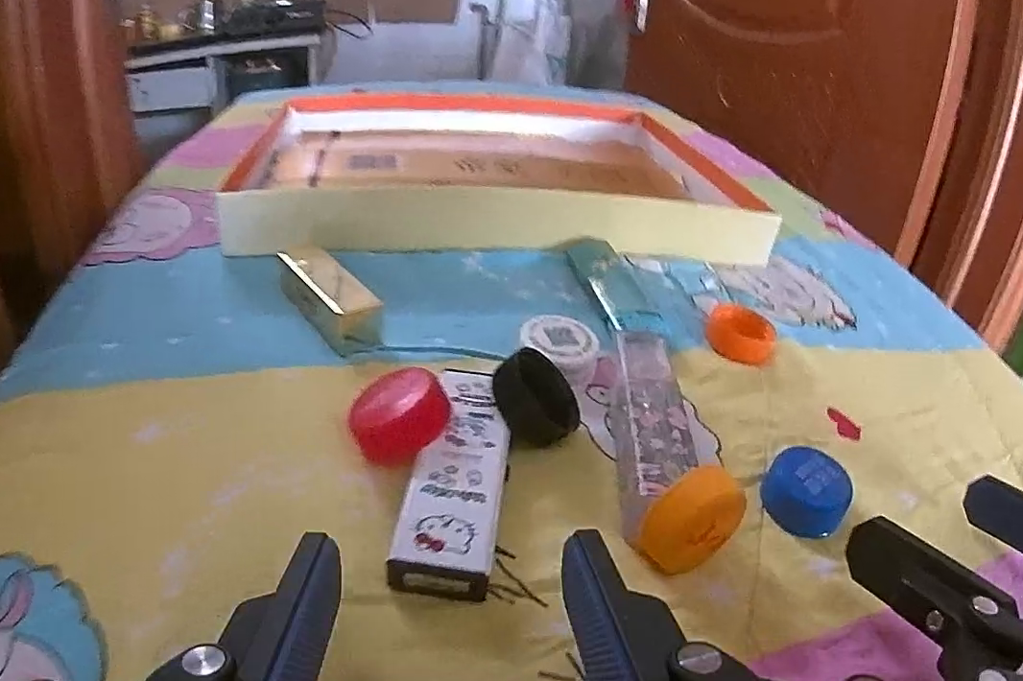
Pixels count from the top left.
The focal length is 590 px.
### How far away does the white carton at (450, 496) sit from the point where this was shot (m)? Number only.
0.15

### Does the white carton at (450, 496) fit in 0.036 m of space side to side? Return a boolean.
true

